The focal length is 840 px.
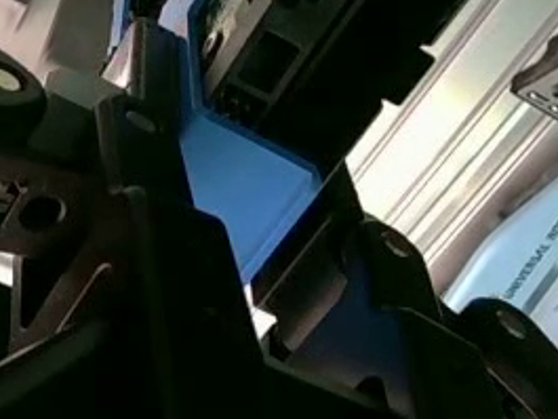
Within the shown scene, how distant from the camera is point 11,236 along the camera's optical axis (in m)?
0.111

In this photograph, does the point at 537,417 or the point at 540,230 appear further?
the point at 540,230

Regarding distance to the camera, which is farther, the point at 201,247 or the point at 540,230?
the point at 540,230

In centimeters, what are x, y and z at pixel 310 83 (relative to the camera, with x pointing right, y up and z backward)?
(0.5, 2.0, -13.3)

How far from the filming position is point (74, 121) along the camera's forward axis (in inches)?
4.59

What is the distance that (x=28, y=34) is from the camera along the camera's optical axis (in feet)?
1.496

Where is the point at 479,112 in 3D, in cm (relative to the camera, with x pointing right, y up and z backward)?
(12.0, 6.0, -52.7)

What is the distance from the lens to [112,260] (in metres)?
0.095

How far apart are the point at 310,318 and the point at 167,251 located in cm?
4.9

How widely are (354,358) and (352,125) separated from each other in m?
0.041

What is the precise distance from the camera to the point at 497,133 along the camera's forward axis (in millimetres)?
537

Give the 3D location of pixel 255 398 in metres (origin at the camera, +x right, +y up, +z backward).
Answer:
(-0.002, -0.018, -0.080)

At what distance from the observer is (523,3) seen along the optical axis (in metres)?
0.490

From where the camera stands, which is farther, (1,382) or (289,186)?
(289,186)

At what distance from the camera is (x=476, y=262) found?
54.4 cm

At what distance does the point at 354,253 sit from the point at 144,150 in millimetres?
39

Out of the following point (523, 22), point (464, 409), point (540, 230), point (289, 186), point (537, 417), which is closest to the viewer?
point (464, 409)

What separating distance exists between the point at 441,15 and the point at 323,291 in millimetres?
46

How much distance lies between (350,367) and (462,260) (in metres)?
0.486

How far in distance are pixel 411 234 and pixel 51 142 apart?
477 millimetres

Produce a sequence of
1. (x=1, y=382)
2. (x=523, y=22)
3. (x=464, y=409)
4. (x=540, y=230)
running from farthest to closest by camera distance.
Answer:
(x=540, y=230)
(x=523, y=22)
(x=464, y=409)
(x=1, y=382)

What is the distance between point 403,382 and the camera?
0.329ft

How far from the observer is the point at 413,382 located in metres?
0.099
